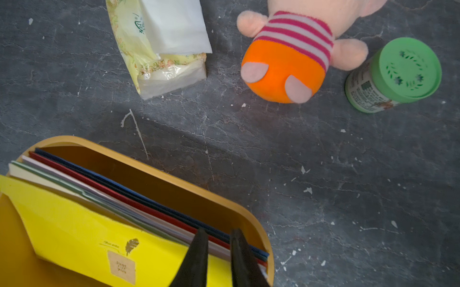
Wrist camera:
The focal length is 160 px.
the green-lidded jar located at <398, 77> vertical offset from gripper line, end-effector frame - Up by 70 millimeters
the plush toy located at <293, 51> left or right of hand - Right
hand-cam up/down offset from the gripper's centerline to the plush toy located at <293, 51> - Up by 93 millimeters
sideways offset of the green-lidded jar located at <398, 77> from fingertips - Right by 190 millimeters
the plush toy located at <293, 51> depth - 159 millimeters
fingertip plane to the green-lidded jar located at <398, 77> - 126 millimeters
